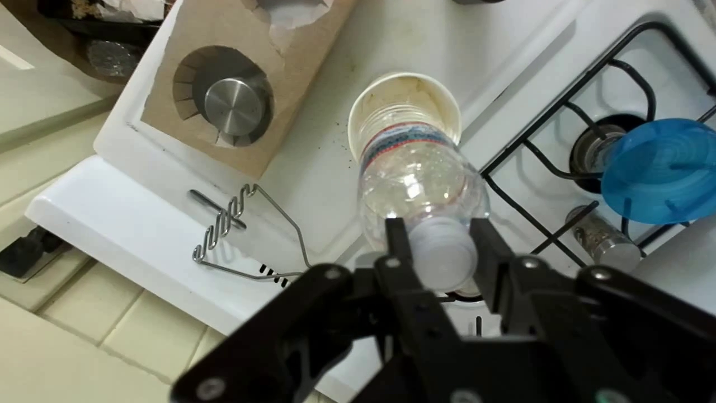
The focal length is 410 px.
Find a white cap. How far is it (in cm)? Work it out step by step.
Location: (443, 248)
Opposite edges: (438, 217), (450, 291)
Size in pixels = sqrt((450 - 438)^2 + (291 - 217)^2) = 75 px
Physical size: about 2.9 cm
Depth = focal length * physical size / size in pixels = 410 * 2.9 / 75 = 15.9 cm
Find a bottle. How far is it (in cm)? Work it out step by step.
Location: (421, 186)
Opposite edges: (358, 195), (488, 203)
Size in pixels = sqrt((488 - 358)^2 + (203 - 195)^2) = 130 px
Physical size: about 6.3 cm
Depth = focal length * physical size / size in pixels = 410 * 6.3 / 130 = 19.9 cm
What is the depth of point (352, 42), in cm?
39.0
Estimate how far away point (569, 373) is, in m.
0.075
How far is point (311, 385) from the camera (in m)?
0.107
